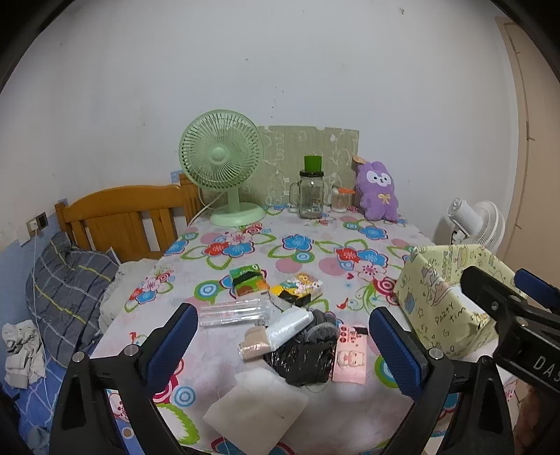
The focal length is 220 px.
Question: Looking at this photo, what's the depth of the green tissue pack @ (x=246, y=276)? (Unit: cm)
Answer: 34.4 cm

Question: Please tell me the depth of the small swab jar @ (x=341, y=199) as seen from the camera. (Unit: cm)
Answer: 66.8 cm

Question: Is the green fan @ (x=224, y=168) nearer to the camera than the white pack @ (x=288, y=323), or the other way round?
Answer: the white pack

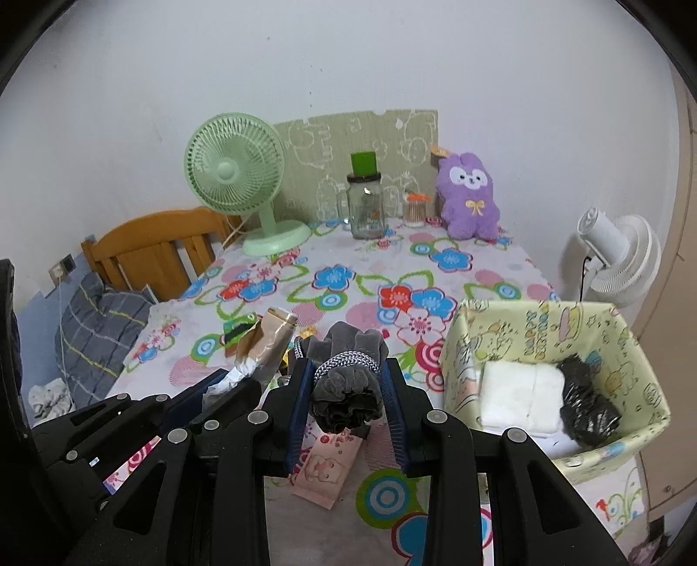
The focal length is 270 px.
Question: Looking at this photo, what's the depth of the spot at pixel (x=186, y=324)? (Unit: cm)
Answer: 40.0 cm

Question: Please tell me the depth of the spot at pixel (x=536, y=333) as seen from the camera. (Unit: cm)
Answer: 21.0 cm

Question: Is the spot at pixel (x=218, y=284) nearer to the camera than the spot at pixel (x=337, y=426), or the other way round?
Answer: the spot at pixel (x=337, y=426)

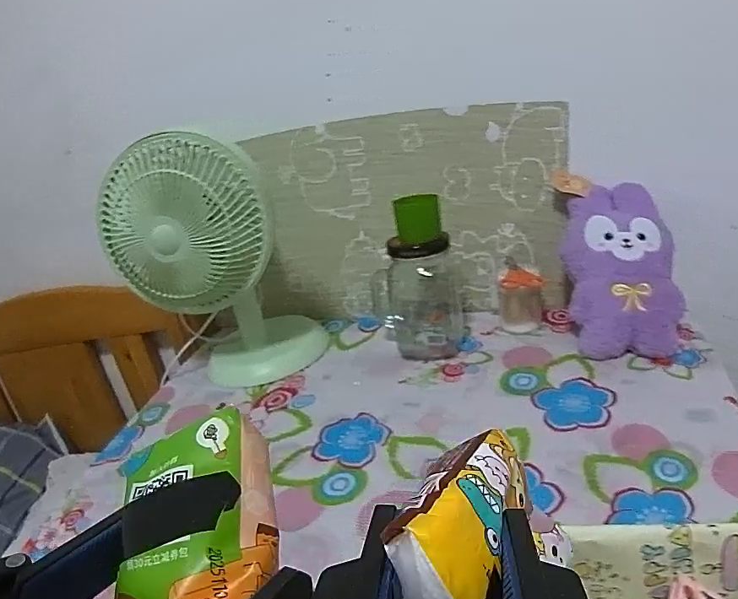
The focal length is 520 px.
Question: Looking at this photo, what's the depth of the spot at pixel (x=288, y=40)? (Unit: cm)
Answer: 63.5 cm

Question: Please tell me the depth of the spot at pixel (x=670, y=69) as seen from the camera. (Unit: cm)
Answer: 52.3 cm

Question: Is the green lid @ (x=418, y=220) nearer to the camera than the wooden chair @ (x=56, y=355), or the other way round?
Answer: the green lid

